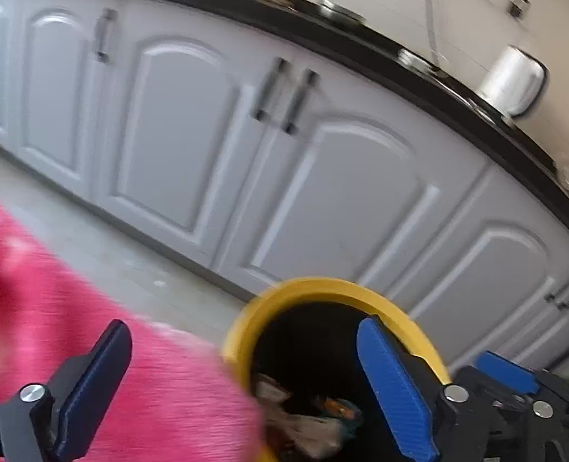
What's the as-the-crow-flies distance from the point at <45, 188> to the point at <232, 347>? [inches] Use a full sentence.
The vector from the point at <45, 188> to the point at <232, 347> has a length of 40.7 inches.
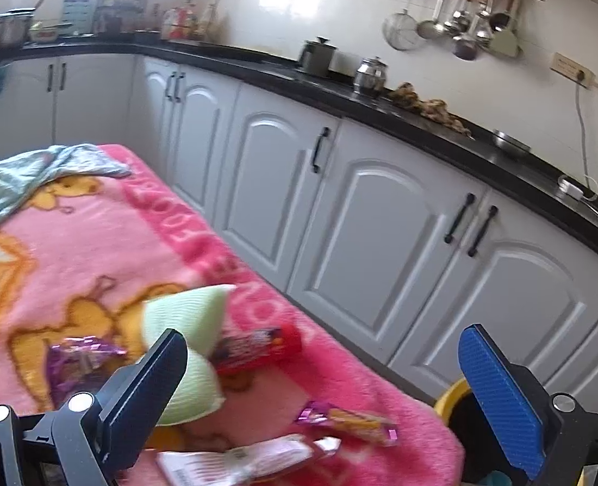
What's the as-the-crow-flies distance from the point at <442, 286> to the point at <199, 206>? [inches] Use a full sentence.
The vector from the point at <442, 286> to the point at <199, 206> has a length of 37.5 inches.
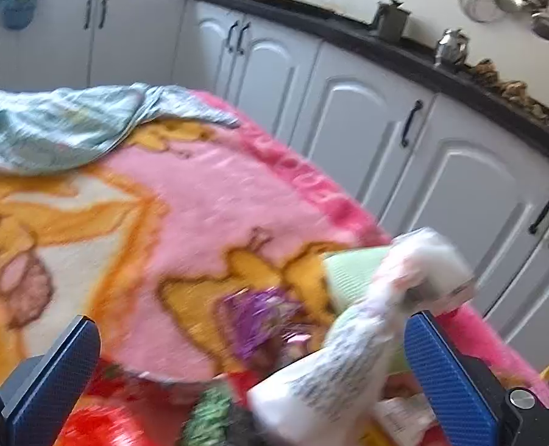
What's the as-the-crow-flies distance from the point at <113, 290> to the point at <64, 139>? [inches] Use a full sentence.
The vector from the point at <113, 290> to the point at <64, 139> has a length of 8.9 inches.
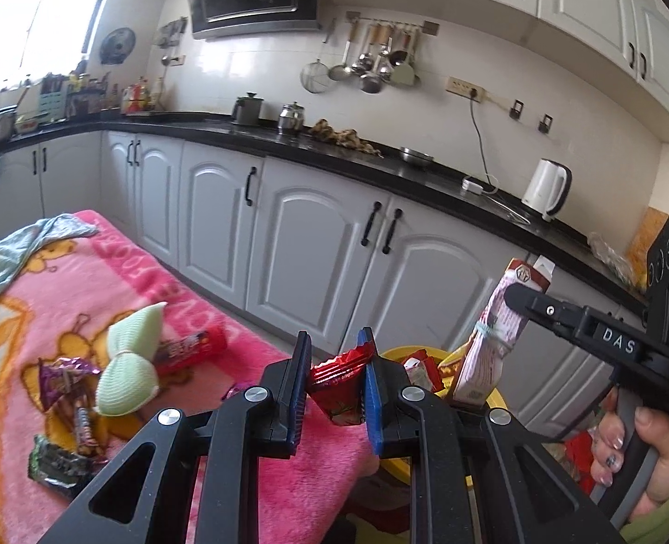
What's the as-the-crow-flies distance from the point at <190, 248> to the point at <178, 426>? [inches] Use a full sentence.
The vector from the point at <190, 248> to the point at <178, 426> has a length of 46.4 inches.
